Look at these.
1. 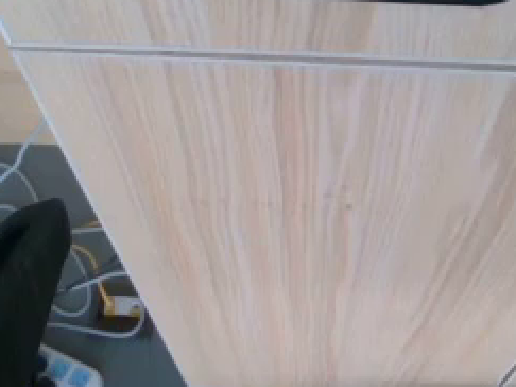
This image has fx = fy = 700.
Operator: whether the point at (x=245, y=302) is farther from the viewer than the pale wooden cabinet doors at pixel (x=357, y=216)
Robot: yes
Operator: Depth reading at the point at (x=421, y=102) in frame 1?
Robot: 17.2 inches
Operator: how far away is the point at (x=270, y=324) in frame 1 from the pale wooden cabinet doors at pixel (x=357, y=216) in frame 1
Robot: 10.1 inches
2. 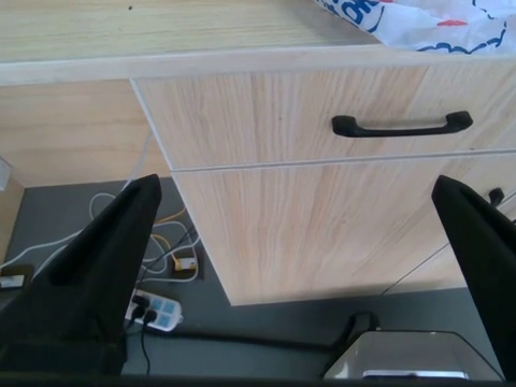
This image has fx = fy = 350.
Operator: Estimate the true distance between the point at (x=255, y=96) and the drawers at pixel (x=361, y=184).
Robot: 7.9 inches
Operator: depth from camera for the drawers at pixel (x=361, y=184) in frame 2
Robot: 16.3 inches
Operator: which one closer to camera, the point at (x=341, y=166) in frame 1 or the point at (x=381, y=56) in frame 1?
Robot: the point at (x=381, y=56) in frame 1
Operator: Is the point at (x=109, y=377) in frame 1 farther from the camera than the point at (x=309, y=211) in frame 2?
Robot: yes
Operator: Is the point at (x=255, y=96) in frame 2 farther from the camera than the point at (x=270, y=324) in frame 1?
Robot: no
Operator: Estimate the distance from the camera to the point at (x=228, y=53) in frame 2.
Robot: 9.2 inches
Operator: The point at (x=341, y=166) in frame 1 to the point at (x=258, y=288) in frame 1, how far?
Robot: 8.9 inches
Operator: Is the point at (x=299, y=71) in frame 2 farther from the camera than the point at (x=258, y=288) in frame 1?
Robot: no
